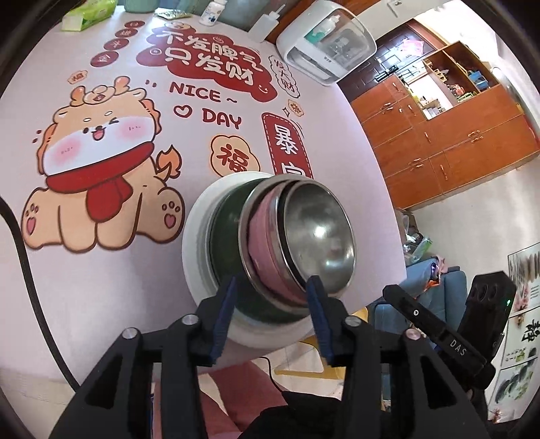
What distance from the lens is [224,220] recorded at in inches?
7.90

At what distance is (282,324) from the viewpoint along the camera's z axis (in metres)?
0.22

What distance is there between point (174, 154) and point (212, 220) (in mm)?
108

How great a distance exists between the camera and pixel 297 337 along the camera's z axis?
236 mm

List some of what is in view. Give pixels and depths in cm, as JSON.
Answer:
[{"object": "cartoon dragon", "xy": [98, 162], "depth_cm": 16.7}, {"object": "pink-sided steel bowl", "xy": [267, 243], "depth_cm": 15.6}, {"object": "white plate", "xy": [196, 243], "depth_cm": 19.9}, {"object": "dark green bowl", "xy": [226, 233], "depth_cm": 19.3}]

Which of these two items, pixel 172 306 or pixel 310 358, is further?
pixel 310 358

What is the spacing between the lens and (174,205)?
0.21 metres

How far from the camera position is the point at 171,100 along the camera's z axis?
245mm

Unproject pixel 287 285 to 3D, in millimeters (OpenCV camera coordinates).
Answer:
(15, 44, 157)

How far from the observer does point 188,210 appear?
22.3cm

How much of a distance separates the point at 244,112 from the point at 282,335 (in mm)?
355

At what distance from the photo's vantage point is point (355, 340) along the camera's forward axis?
2.59 inches

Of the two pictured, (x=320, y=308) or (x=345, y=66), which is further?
(x=345, y=66)

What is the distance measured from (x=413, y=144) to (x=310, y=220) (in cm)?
199.7

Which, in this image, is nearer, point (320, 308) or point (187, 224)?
point (320, 308)

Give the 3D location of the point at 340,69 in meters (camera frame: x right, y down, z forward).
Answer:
(0.251, -0.553, 0.531)

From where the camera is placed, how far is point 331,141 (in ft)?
1.59

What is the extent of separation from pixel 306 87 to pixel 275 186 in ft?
1.75
